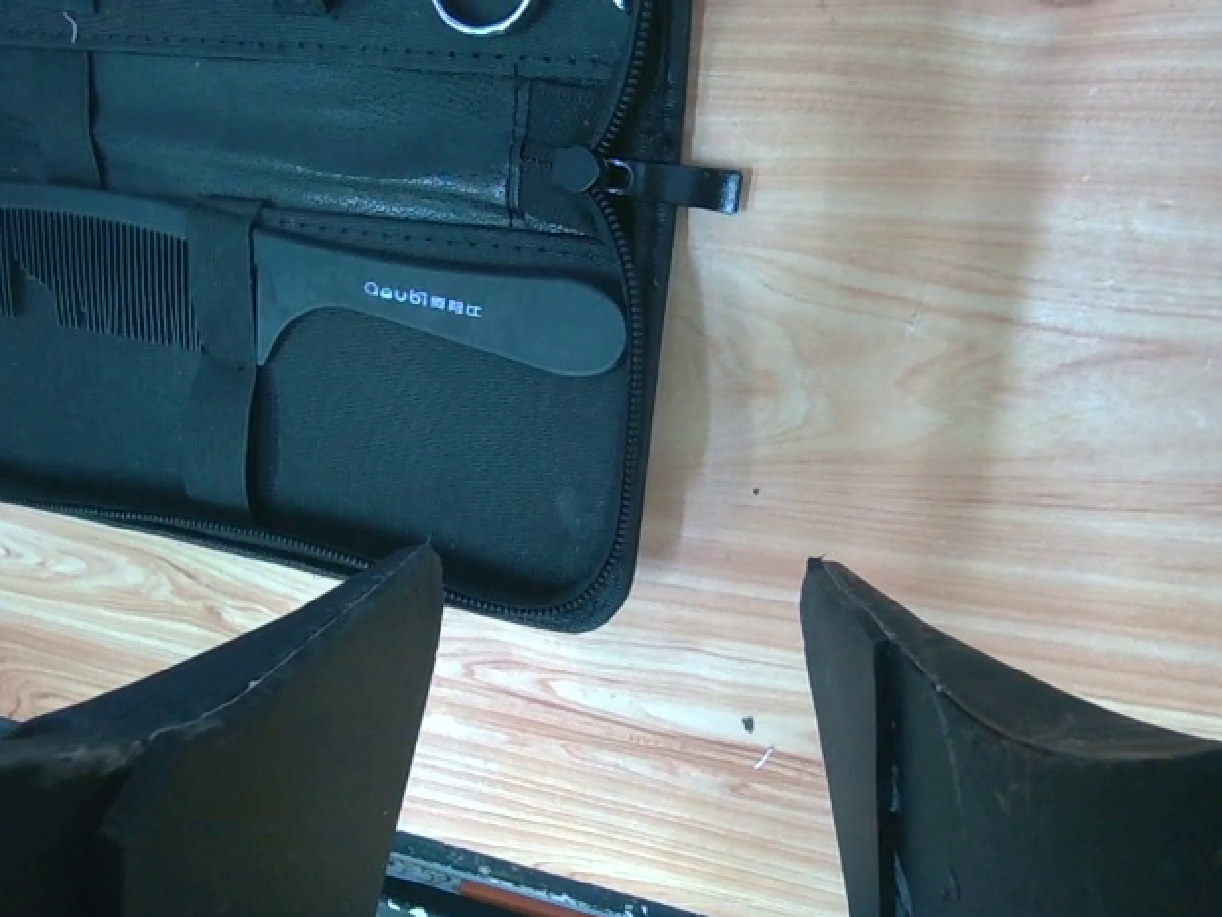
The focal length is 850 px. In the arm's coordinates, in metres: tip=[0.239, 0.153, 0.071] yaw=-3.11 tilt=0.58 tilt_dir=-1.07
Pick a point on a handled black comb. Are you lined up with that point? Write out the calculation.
Handled black comb: at (87, 241)
Spot straight below the gripper: (699, 458)
Error right in the picture ~ -0.159 m
Error up in the picture ~ 0.049 m
Picture right, in the arm's axes = (cos(yaw), sin(yaw)) = (cos(-3.11), sin(-3.11)) = (-1.000, -0.032)
Picture up, in the arm's axes = (-sin(yaw), cos(yaw)) = (0.032, -1.000)
Move = error right * picture right + error up * picture up = -0.159 * (-1.000, -0.032) + 0.049 * (0.032, -1.000) = (0.161, -0.044) m
Target = tip + move = (0.239, 0.153) + (0.161, -0.044) = (0.400, 0.109) m
Length of the move = sqrt(0.161**2 + (-0.044)**2) = 0.167 m
Lined up (within 0.02 m)? 0.167 >= 0.02, so no
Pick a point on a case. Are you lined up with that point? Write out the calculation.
Case: at (314, 127)
Spot straight below the gripper: (699, 458)
Error right in the picture ~ -0.088 m
Error up in the picture ~ 0.075 m
Picture right, in the arm's axes = (cos(yaw), sin(yaw)) = (cos(-3.11), sin(-3.11)) = (-1.000, -0.032)
Picture up, in the arm's axes = (-sin(yaw), cos(yaw)) = (0.032, -1.000)
Move = error right * picture right + error up * picture up = -0.088 * (-1.000, -0.032) + 0.075 * (0.032, -1.000) = (0.090, -0.072) m
Target = tip + move = (0.239, 0.153) + (0.090, -0.072) = (0.329, 0.081) m
Length of the move = sqrt(0.090**2 + (-0.072)**2) = 0.115 m
Lined up (within 0.02 m)? 0.115 >= 0.02, so no
